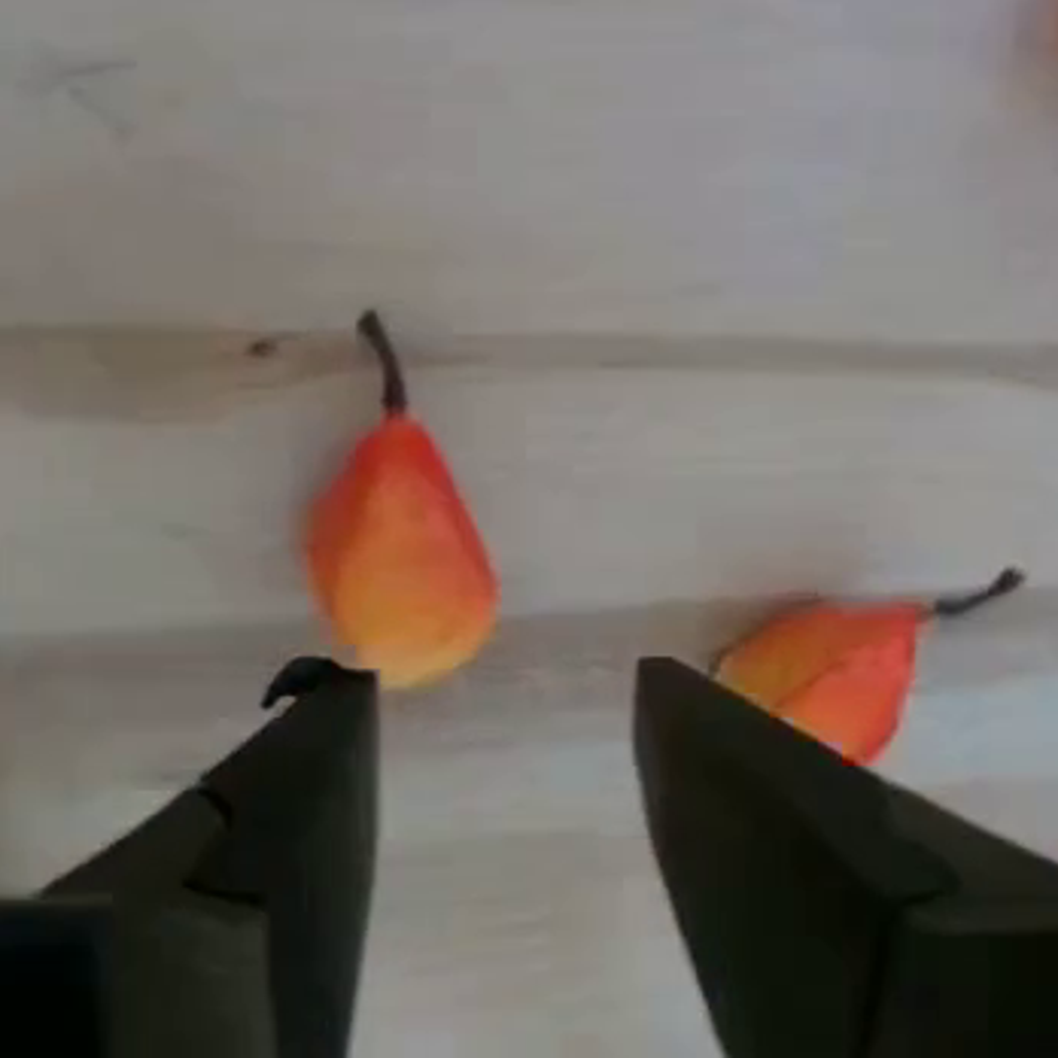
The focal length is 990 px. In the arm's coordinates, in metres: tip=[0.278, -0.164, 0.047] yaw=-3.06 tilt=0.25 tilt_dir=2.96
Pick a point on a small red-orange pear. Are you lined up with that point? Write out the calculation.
Small red-orange pear: pixel (399, 570)
Spot straight below the gripper: (435, 577)
Gap right in the image ≈ -0.005 m
Gap up in the image ≈ 0.001 m
Image right, in the arm's axes = (cos(yaw), sin(yaw)) = (cos(-3.06), sin(-3.06)) = (-0.997, -0.082)
Image up, in the arm's axes = (-sin(yaw), cos(yaw)) = (0.082, -0.997)
Move = gap right * image right + gap up * image up = -0.005 * (-0.997, -0.082) + 0.001 * (0.082, -0.997) = (0.005, -0.001) m
Target = tip + move = (0.278, -0.164) + (0.005, -0.001) = (0.283, -0.165) m
Length of the move = sqrt(0.005^2 + (-0.001)^2) = 0.005 m
Lined up (within 0.02 m)? 0.005 < 0.02, so yes
